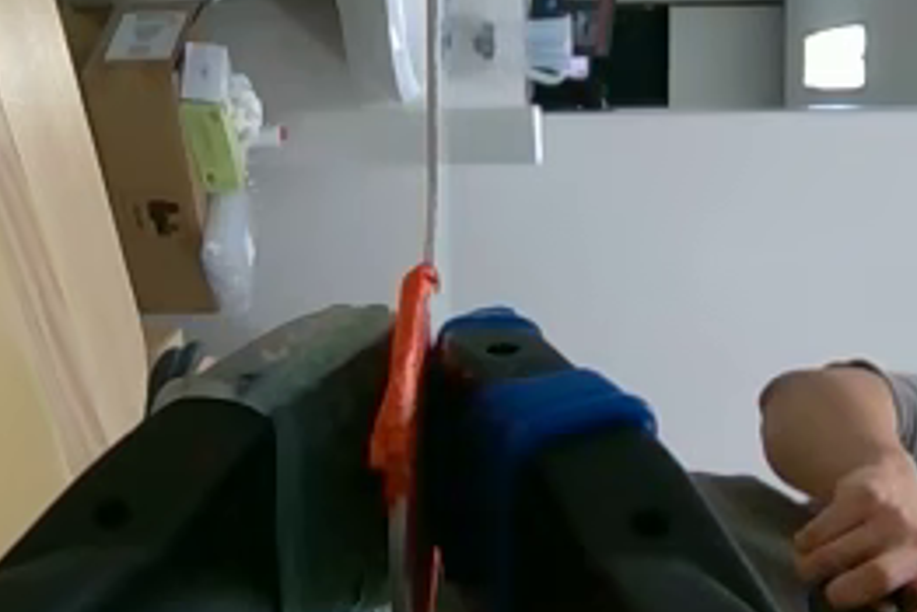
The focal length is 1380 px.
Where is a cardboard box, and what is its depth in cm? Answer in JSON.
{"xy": [159, 201], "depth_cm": 217.2}
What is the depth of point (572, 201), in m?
2.53
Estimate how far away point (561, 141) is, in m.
2.52
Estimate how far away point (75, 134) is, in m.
0.56
